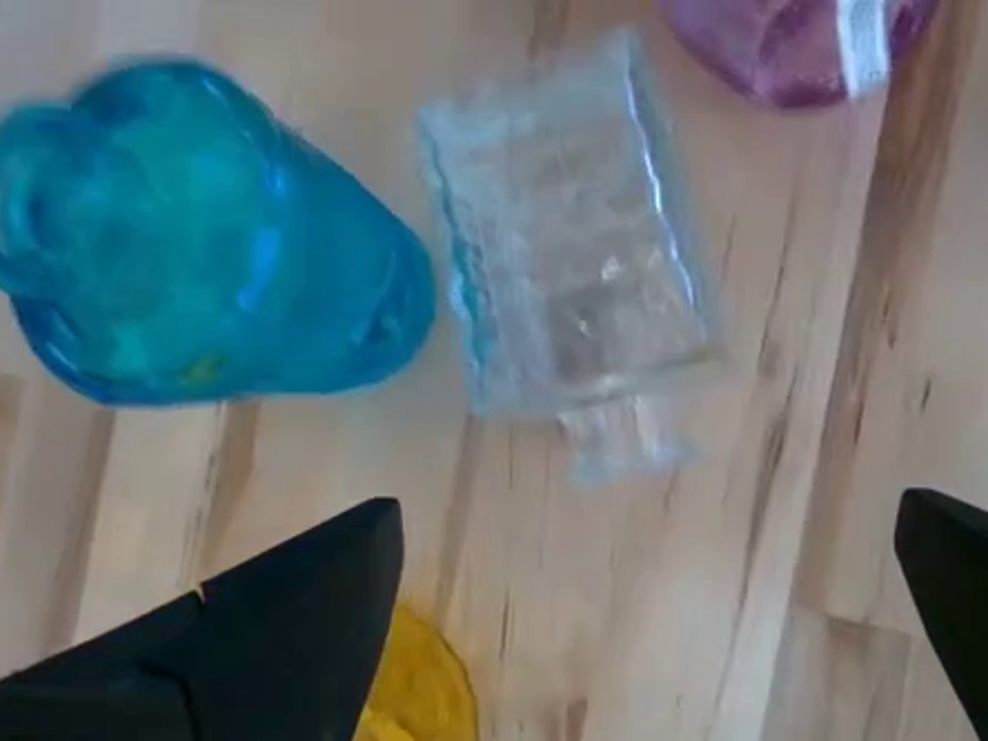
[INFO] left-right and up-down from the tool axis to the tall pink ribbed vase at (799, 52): right by 3.3 cm and up by 7.1 cm
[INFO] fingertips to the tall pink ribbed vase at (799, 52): 10.2 cm
